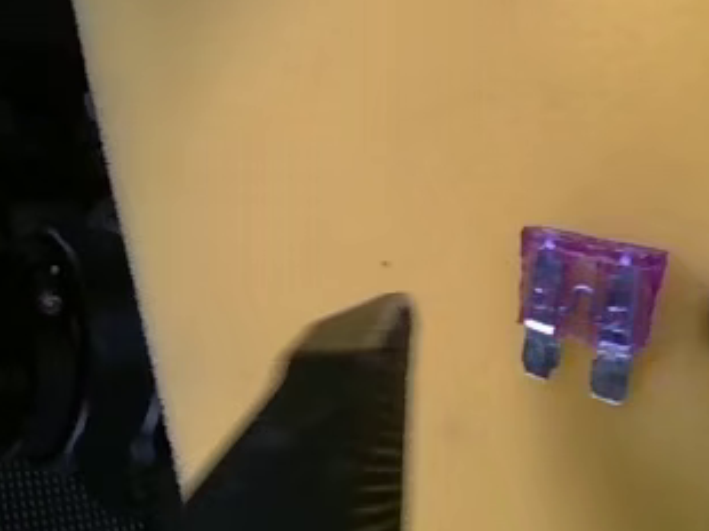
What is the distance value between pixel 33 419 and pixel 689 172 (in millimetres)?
245

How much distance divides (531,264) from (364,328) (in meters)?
0.027

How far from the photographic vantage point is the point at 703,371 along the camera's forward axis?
9.4 centimetres

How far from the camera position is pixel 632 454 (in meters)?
0.101

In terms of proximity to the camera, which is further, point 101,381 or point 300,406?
point 101,381

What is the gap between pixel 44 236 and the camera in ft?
1.027

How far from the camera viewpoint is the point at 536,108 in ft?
0.375

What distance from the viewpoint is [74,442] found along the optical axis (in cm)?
30.3

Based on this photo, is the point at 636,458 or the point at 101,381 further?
the point at 101,381

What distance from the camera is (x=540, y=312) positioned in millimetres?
105

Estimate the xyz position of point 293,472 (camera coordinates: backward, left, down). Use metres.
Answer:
(-0.067, 0.004, 0.015)

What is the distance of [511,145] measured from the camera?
117 mm

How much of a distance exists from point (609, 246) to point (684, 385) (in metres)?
0.018

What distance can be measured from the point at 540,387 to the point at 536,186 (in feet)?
0.085

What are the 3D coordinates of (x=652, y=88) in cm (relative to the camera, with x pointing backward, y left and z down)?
(-10.1, -3.5, -2.1)

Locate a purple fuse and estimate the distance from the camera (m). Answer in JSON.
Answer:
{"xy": [591, 303], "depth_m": 0.100}

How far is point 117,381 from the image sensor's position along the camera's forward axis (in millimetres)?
297
